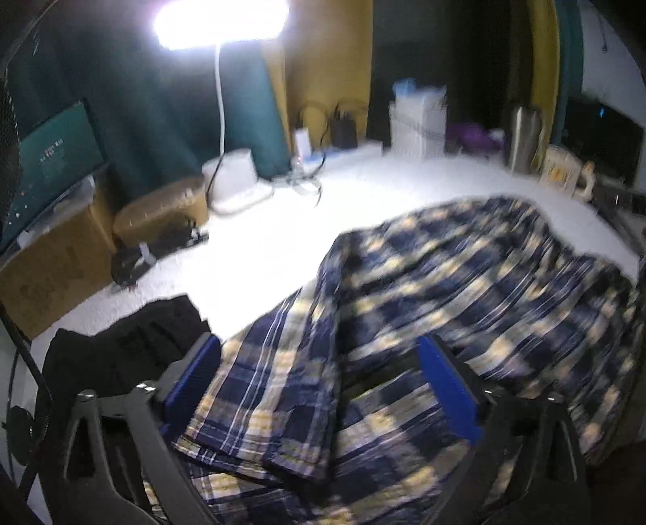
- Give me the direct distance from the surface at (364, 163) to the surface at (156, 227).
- roughly 40.8 cm
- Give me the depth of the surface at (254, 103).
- roughly 32.7 cm
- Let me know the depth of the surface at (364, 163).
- roughly 48.1 cm
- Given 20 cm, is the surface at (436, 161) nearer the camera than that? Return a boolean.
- false
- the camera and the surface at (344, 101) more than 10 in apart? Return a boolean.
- true
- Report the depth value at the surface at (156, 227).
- roughly 31.1 cm
